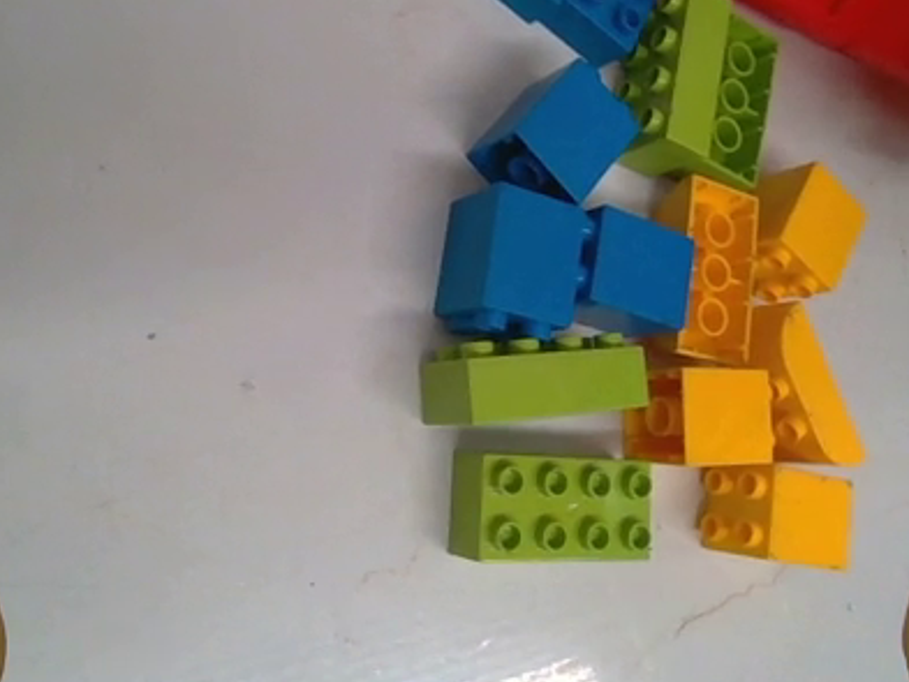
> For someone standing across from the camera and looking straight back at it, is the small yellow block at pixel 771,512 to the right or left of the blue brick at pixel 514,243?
left
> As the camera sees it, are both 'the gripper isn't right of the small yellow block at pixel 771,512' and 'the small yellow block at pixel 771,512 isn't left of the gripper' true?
yes
